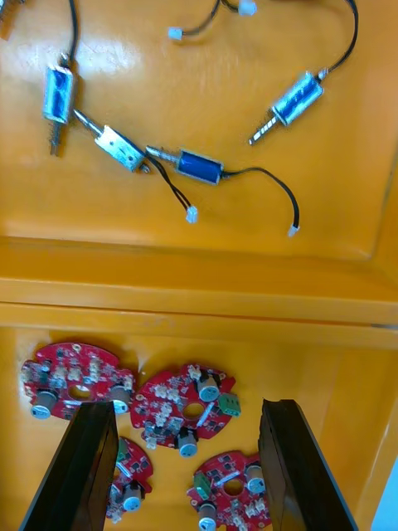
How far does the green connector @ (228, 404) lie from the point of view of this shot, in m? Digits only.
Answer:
0.269
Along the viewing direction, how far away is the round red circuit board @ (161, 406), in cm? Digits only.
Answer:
26.9
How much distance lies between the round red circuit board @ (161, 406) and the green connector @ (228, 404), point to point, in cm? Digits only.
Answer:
5.6
